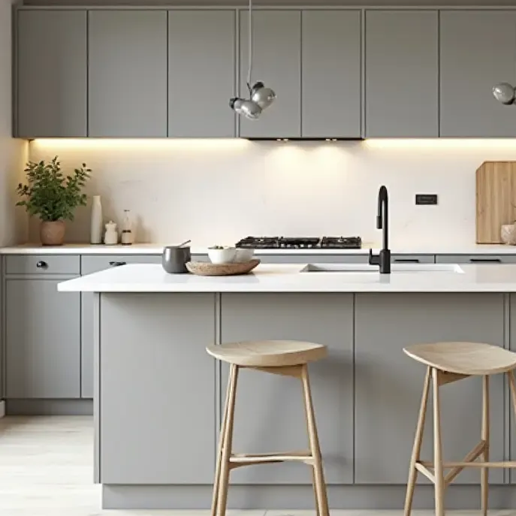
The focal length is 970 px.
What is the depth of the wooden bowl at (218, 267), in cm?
407.4
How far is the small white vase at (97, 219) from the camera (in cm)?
596.1
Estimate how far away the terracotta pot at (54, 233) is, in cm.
580.1
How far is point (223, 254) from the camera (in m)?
4.105
